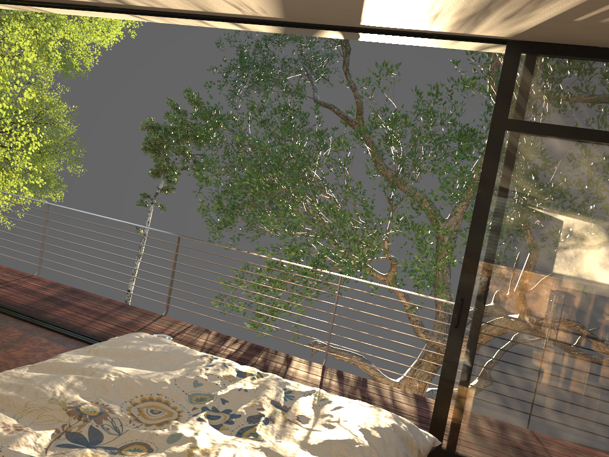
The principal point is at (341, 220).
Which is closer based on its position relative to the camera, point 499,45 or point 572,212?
point 572,212

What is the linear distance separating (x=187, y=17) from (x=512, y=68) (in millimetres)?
2284

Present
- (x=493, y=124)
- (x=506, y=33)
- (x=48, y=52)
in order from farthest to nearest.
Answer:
(x=48, y=52)
(x=493, y=124)
(x=506, y=33)

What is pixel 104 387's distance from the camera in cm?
198

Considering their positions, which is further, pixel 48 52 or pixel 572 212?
pixel 48 52

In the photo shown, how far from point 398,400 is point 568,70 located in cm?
255

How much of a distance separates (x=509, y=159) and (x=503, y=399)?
4.42 ft

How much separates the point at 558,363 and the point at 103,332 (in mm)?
3380

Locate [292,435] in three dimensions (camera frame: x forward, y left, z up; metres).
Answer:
(1.95, 0.18, -0.80)

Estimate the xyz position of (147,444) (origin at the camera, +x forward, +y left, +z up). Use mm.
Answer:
(1715, 634, -729)

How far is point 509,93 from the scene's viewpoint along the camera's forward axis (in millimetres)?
2931

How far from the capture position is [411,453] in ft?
6.85

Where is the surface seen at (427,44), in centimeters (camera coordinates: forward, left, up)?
(371, -61, 124)

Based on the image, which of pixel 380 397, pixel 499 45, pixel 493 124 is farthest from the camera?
pixel 380 397

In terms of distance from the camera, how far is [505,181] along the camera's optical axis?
2.94 m

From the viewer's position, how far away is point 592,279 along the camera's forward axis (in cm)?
280

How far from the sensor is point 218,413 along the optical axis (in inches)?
79.5

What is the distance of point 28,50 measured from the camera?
39.0 feet

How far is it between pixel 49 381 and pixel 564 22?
2.54m

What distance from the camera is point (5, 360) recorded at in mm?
3418

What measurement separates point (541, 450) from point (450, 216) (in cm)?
953

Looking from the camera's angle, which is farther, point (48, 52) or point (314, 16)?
point (48, 52)

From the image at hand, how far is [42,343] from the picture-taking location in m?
3.79
